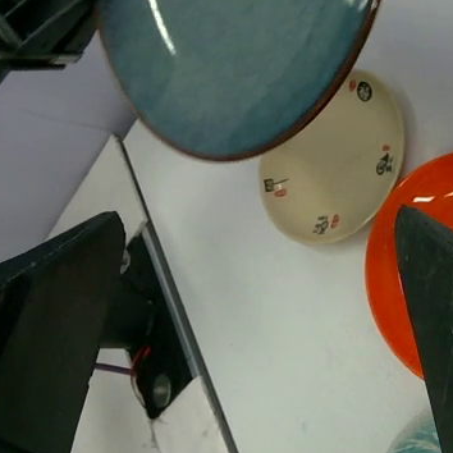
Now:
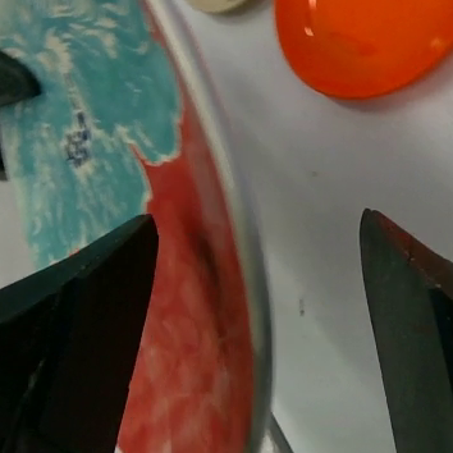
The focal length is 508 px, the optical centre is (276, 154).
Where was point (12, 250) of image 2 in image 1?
hidden
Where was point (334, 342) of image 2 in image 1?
out of view
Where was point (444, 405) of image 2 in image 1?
on the gripper
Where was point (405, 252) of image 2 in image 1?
on the gripper
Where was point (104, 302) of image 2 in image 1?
on the gripper
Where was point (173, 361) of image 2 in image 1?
out of view
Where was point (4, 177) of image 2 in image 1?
hidden
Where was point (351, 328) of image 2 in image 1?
out of view
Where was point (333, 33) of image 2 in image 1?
hidden
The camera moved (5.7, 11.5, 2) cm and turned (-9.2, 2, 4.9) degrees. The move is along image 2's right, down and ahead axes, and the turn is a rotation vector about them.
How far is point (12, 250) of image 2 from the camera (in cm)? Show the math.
In image 1: hidden, so can't triangulate
Depth ≈ 70.5 cm
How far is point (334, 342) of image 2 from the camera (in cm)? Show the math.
In image 1: out of view, so can't triangulate
Depth ≈ 31.4 cm
